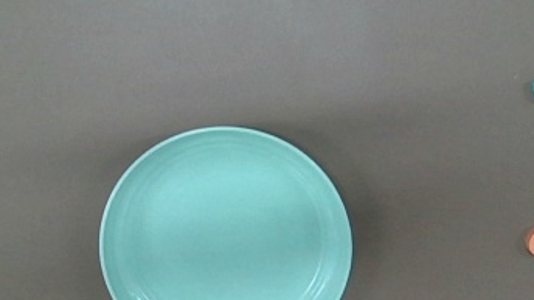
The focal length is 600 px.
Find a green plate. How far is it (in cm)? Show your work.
Position in the image: (225, 237)
Edges: (100, 247), (351, 247)
Size in the image = 351 − 100 = 251 px
True size ≈ 19.6 cm
Distance = focal length × true size / size in the image = 600 × 19.6 / 251 = 46.9 cm
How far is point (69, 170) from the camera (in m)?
0.482
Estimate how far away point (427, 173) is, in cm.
48.5
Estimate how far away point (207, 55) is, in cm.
46.6
